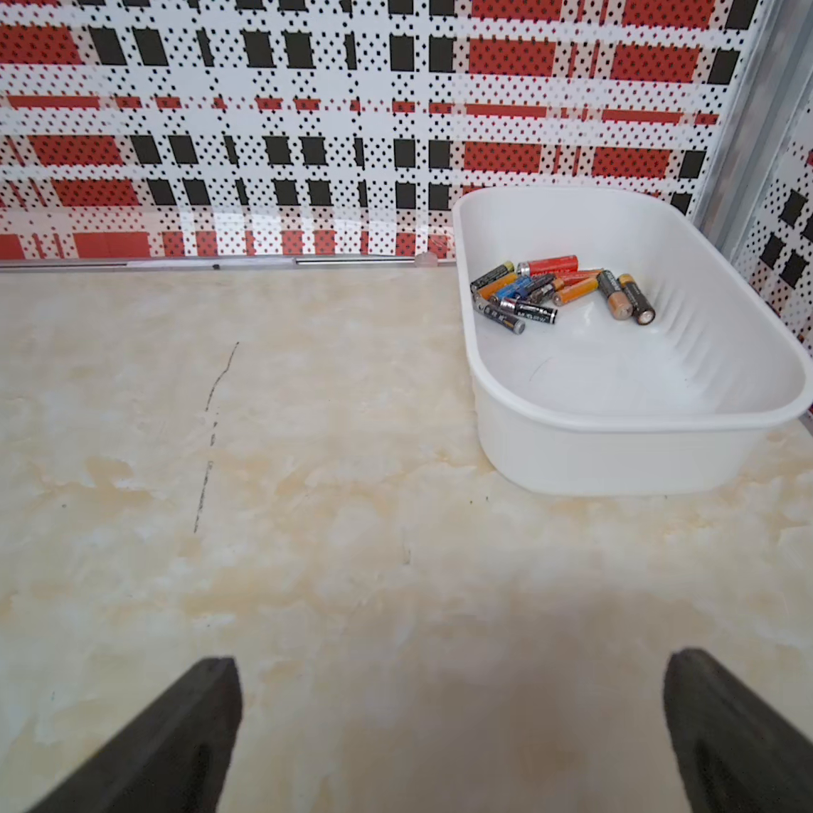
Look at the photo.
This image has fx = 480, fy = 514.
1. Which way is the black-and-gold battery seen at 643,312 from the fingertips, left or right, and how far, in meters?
0.145 meters to the right, approximately.
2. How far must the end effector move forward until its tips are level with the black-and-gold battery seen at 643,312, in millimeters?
It's 292 millimeters.
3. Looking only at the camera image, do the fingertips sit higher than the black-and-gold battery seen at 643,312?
No.
